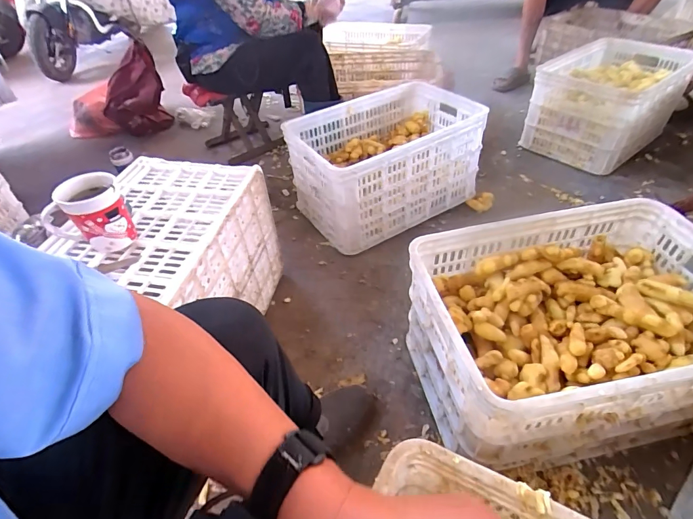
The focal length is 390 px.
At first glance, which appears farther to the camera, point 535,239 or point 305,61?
point 305,61

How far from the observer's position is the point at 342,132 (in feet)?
4.217

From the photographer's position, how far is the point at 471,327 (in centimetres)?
71.4

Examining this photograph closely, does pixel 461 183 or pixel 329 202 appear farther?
pixel 461 183

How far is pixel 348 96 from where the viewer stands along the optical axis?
1352 millimetres

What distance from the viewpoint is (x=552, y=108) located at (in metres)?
1.372

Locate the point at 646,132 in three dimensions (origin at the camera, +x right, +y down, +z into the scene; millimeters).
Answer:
(1068, -453, 1393)

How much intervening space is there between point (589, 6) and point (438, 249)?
6.227ft

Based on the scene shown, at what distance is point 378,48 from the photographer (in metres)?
1.634

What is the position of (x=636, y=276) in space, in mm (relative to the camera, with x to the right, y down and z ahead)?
(561, 32, 757)

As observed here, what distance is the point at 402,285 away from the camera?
102.6cm

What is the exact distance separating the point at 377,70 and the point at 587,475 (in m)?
1.554

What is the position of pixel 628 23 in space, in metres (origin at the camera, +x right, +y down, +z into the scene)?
(1.282, -1.076, 1.777)

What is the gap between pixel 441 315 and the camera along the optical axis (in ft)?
2.018

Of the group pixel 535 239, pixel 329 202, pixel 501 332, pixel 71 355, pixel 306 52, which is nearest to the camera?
pixel 71 355

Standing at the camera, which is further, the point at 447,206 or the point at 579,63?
the point at 579,63

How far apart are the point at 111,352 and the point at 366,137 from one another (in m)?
1.157

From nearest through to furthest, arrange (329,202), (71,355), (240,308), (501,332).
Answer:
(71,355)
(240,308)
(501,332)
(329,202)

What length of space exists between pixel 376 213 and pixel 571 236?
0.487m

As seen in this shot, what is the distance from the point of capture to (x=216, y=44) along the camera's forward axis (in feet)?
4.057

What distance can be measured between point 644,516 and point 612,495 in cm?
4.7

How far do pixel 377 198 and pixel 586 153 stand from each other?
0.810 metres

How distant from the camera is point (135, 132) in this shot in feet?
6.017
